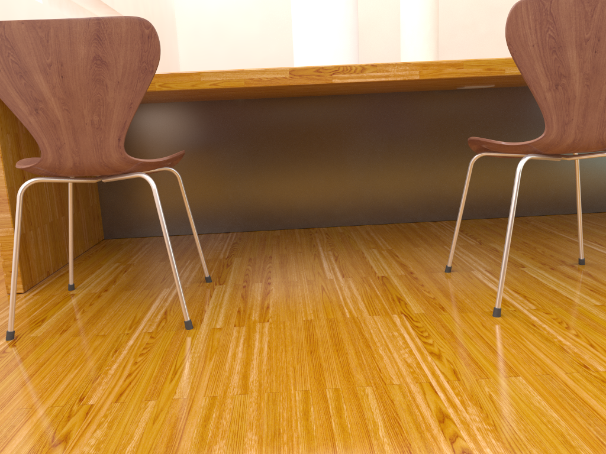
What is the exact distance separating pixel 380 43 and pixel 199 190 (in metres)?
6.01

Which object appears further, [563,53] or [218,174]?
[218,174]

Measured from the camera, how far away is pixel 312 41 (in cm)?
324

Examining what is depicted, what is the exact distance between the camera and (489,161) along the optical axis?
7.41 feet

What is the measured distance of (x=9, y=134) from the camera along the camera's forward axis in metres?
1.51

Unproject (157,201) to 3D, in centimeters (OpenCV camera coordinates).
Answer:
(-33, -6, 118)

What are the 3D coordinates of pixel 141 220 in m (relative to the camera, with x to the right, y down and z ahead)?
(-0.69, -0.03, 2.24)

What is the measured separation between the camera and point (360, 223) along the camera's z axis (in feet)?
7.50

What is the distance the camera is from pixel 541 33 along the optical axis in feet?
3.58

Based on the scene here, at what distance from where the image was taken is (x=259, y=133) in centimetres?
219

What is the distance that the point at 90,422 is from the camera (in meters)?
0.85

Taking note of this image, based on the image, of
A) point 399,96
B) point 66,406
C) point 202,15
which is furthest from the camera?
point 202,15

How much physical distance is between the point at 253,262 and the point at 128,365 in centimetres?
77

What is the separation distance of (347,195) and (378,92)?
448 mm

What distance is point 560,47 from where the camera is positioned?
3.60ft

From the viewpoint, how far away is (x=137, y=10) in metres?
5.25

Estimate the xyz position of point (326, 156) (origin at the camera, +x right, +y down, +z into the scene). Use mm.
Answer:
(102, -300, 2224)

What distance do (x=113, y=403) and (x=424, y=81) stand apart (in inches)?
47.1

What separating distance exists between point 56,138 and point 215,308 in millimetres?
547

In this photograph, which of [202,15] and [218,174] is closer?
[218,174]

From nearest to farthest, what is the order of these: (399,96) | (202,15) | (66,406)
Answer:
(66,406)
(399,96)
(202,15)

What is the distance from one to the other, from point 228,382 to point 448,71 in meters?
1.04
